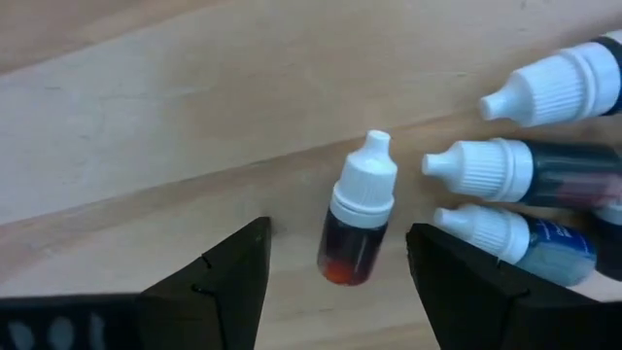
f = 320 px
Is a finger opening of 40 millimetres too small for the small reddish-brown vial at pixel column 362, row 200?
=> nope
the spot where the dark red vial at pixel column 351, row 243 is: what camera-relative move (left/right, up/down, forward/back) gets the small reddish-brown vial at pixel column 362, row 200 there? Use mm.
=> left: 2 millimetres, down: 13 millimetres, forward: 7 millimetres
